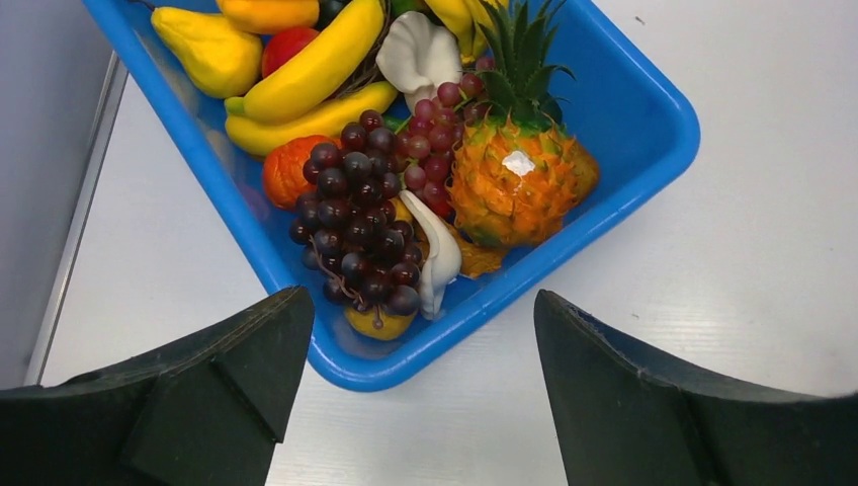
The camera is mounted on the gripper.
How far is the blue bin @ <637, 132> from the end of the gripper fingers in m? 0.267
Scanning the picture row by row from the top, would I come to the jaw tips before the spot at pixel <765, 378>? yes
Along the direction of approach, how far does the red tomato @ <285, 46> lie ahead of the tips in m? 0.276
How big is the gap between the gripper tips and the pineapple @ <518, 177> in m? 0.182
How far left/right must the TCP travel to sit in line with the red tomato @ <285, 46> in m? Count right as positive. -0.122
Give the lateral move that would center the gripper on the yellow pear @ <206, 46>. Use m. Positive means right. -0.192
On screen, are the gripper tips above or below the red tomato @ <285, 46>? below
